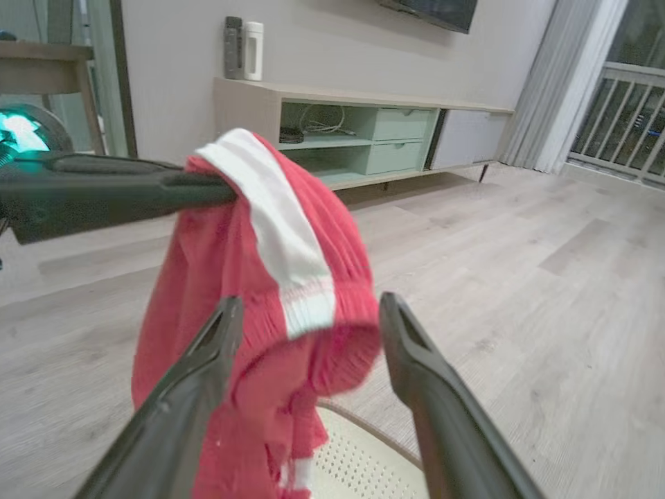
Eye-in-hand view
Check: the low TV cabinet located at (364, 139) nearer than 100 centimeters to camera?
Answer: Nope.
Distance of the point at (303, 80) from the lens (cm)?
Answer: It's roughly 157.1 centimeters from the lens.
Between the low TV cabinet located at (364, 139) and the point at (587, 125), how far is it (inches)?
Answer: It's about 127.4 inches.
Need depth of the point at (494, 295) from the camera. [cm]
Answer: Estimated at 126.2 centimeters.
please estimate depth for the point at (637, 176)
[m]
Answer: It's 3.460 meters away.
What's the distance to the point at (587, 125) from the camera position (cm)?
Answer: Estimated at 361.1 centimeters.
